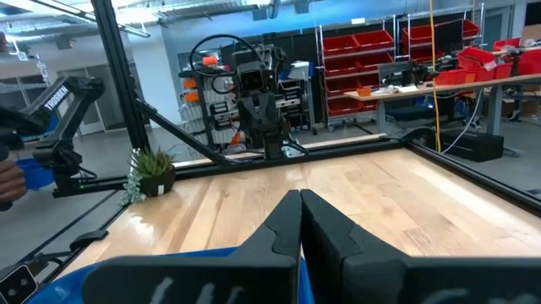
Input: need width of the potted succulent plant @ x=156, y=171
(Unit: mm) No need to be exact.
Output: 87 millimeters
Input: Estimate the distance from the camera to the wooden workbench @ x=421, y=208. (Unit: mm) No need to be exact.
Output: 453 millimeters
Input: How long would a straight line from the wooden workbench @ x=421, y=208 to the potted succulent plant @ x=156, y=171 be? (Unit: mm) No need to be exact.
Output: 561 millimeters
